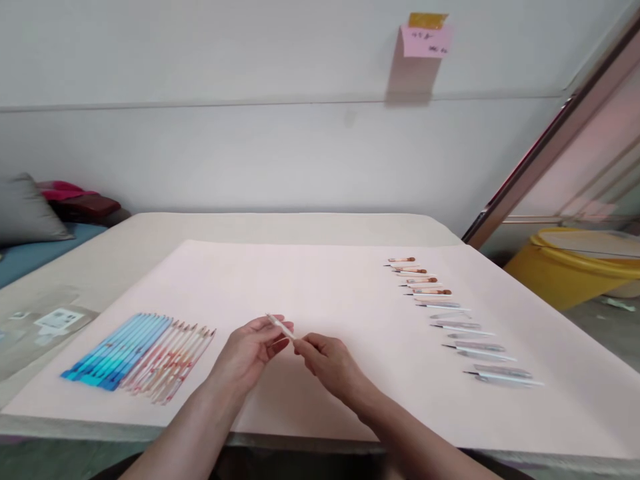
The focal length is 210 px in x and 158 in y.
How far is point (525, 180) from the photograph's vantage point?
90.2 cm

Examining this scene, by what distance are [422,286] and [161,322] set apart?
23.56 inches

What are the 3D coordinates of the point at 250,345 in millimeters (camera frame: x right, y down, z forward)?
(-96, 194, 279)

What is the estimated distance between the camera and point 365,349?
1.319 feet

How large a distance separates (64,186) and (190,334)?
918mm

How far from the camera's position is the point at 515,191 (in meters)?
0.94

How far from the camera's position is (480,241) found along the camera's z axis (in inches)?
45.57

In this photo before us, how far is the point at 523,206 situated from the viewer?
151.3 cm

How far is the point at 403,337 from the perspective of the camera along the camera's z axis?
42.8 centimetres

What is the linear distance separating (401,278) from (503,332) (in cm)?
21.3

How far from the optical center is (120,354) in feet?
1.08

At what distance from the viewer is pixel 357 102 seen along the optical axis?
65.9 centimetres

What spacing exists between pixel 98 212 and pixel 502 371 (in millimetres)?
1276

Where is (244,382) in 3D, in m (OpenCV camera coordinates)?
(-0.094, 0.237, 0.251)

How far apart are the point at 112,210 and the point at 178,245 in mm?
442

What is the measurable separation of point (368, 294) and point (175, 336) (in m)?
0.42

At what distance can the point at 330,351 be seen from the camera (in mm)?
297

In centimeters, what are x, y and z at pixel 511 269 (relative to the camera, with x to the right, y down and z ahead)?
(90.2, 18.8, 115.9)
